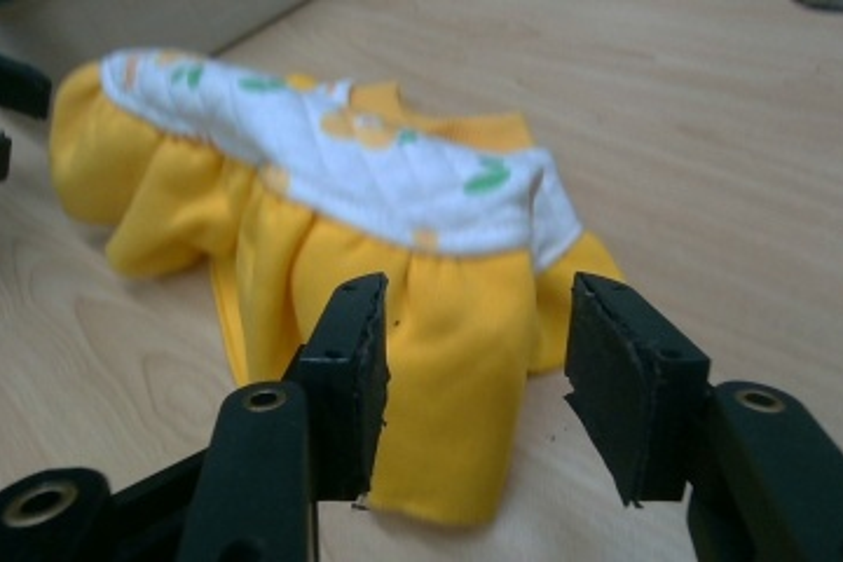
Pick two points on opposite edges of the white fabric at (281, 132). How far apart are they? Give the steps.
Real span: about 20.0 cm
Edge pixels: (100, 69), (576, 234)
Span in pixels = sqrt((576 - 100)^2 + (234 - 69)^2) = 504 px
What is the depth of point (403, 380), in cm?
12.5
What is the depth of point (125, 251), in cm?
20.9
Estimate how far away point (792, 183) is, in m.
0.204
